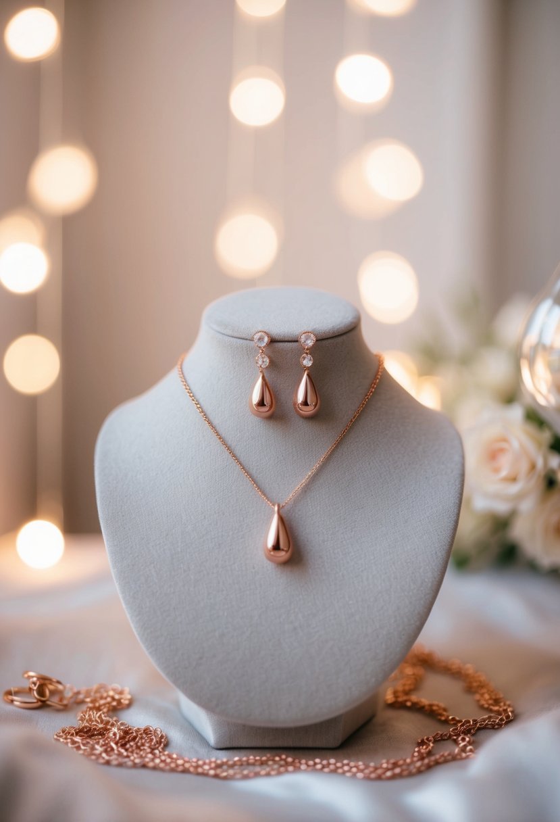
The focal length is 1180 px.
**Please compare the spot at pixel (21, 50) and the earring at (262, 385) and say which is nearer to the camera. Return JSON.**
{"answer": "earring at (262, 385)"}

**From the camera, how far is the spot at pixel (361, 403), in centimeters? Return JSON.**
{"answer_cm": 56.7}

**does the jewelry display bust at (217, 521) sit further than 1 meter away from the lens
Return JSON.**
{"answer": false}

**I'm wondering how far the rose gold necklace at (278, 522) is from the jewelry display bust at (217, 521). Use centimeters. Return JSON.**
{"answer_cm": 3.0}

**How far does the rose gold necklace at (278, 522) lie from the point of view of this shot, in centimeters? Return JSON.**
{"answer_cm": 53.2}

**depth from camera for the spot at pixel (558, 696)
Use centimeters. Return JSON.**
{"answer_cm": 60.0}

